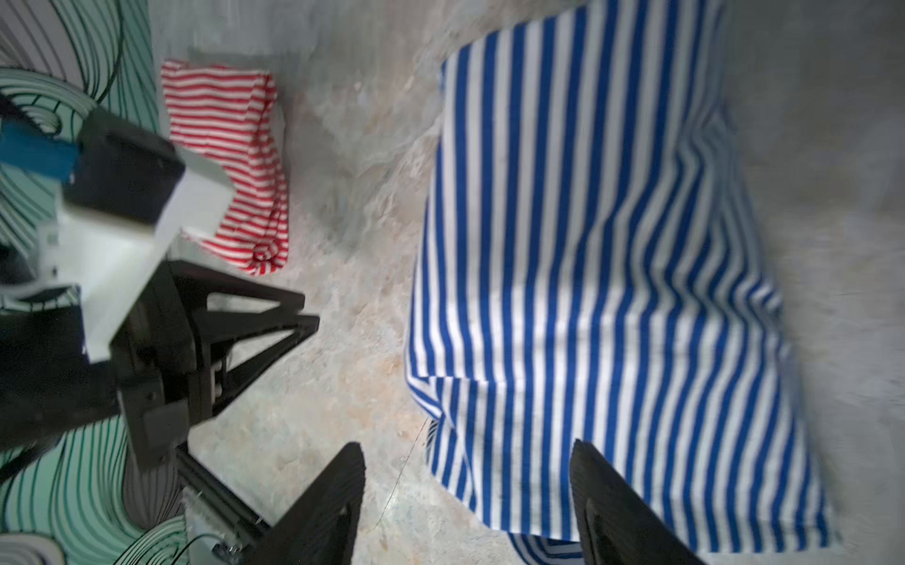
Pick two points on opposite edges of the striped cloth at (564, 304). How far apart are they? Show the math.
True span ≈ 20.3 cm
Edges: (408, 337), (764, 262)
Span in pixels = √((764 − 408)² + (337 − 262)²) = 364 px
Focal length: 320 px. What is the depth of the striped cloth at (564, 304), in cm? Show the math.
Depth = focal length × true span / span in pixels = 320 × 20.3 / 364 = 17.8 cm
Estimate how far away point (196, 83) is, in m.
0.338
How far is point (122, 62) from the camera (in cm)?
44.3
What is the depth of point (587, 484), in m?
0.074
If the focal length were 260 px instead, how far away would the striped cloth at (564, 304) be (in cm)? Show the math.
Depth = focal length × true span / span in pixels = 260 × 20.3 / 364 = 14.5 cm
